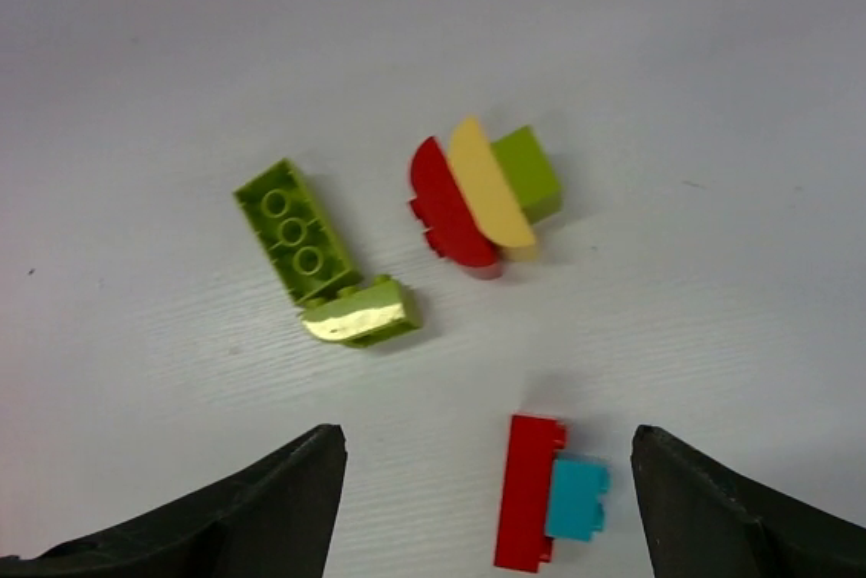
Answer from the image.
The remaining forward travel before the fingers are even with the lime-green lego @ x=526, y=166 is six inches.
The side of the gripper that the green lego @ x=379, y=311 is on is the left.
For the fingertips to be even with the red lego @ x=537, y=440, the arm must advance two inches.
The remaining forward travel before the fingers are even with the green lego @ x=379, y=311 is four inches.
